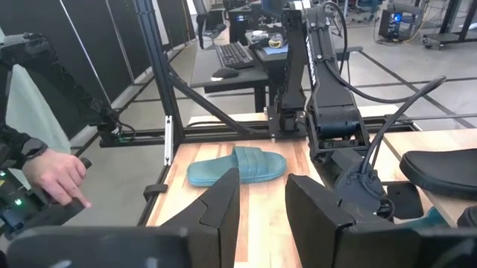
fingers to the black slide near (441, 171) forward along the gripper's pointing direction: 21.4cm
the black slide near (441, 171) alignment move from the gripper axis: Right 28.5cm and down 11.6cm
